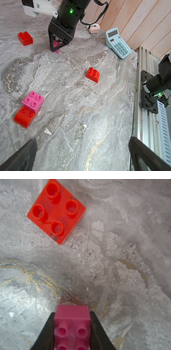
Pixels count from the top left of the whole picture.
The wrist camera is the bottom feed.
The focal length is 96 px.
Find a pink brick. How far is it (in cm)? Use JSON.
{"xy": [71, 321], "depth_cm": 7.4}
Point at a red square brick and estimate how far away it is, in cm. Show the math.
Location: (56, 210)
Opposite edges: (41, 228), (71, 194)
Span in pixels = sqrt((71 - 41)**2 + (228 - 194)**2) = 45 px
True span ~ 3.3 cm
Depth = focal length * true span / span in pixels = 96 * 3.3 / 45 = 7.0 cm
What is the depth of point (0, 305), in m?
0.10
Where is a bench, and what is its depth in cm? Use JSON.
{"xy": [1, 297], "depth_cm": 10.3}
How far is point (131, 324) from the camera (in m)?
0.10
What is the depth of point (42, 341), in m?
0.06
